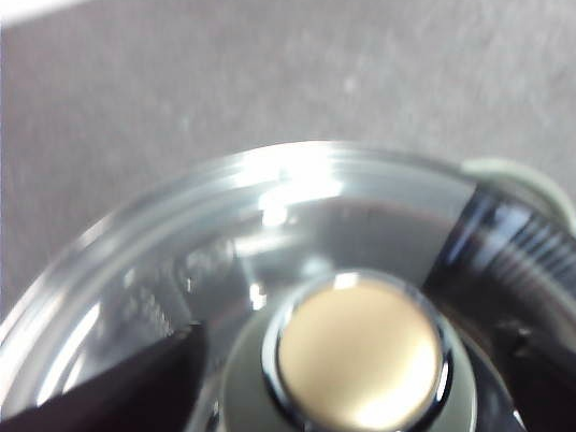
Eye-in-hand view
The horizontal offset in the image from the tool tip to the knob seen at (x=360, y=364) is 2 mm right.
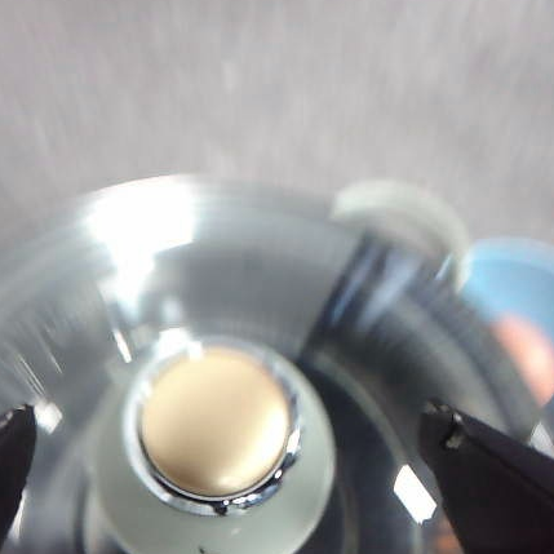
The horizontal offset in the image from the tool tip to the knob seen at (x=217, y=424) is 3 mm left.
